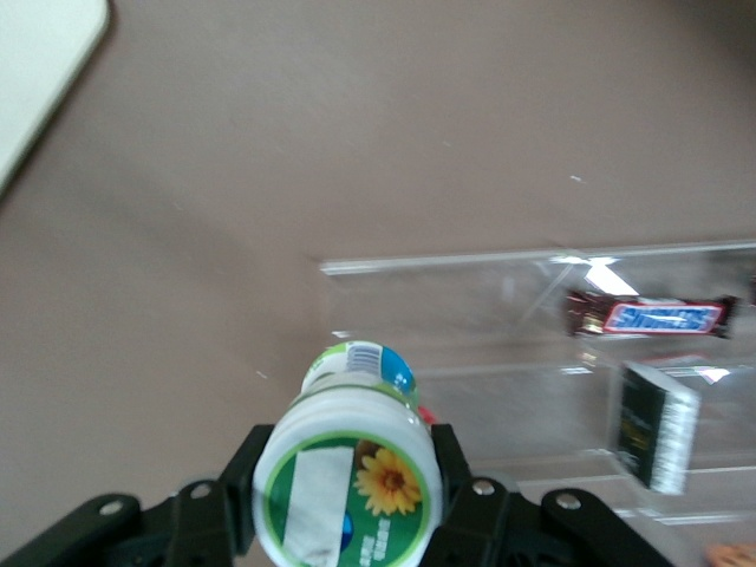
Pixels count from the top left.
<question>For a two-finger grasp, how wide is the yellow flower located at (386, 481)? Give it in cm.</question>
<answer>Approximately 1.4 cm</answer>
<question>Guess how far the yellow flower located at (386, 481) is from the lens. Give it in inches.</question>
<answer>Approximately 4.8 in</answer>
